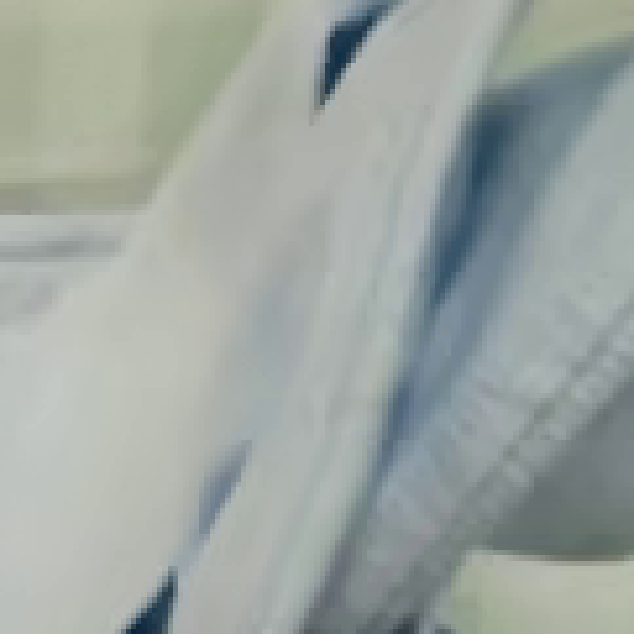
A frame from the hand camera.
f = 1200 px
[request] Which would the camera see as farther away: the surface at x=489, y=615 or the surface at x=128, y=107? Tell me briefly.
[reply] The surface at x=128, y=107, I'd say.
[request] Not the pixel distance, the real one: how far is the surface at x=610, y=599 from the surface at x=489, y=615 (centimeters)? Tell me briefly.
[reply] About 3.0 centimeters, straight-line.
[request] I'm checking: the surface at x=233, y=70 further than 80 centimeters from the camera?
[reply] No
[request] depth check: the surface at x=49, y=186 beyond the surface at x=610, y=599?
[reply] Yes
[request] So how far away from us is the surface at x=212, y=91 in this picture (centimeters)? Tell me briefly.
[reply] Roughly 34.3 centimeters from the viewpoint.
